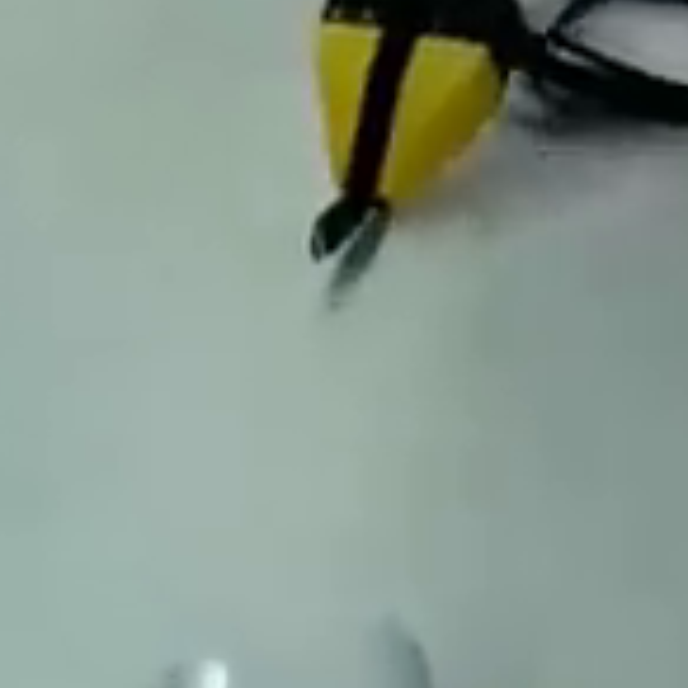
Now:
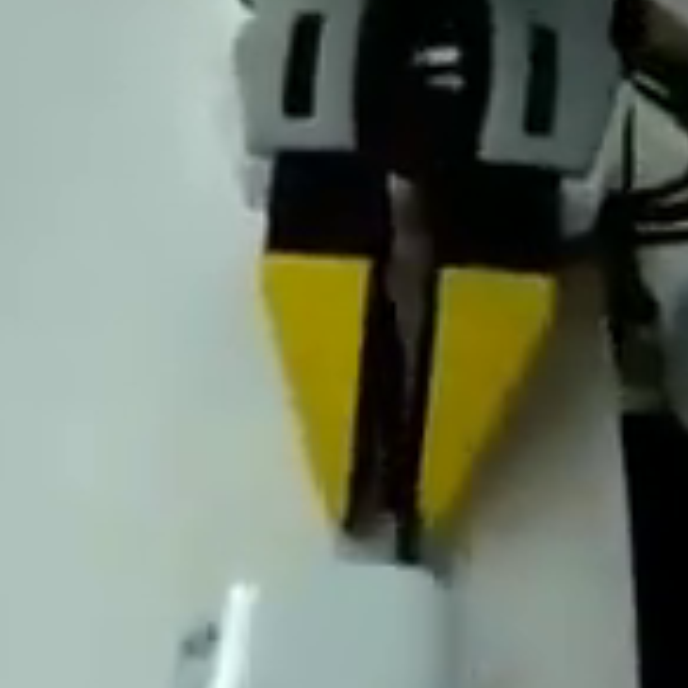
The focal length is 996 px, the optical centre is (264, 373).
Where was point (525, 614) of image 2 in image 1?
out of view
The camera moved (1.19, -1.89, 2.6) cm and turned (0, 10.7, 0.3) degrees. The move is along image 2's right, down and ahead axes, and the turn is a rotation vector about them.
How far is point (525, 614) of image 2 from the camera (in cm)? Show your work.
In image 1: out of view, so can't triangulate
Depth ≈ 16.9 cm
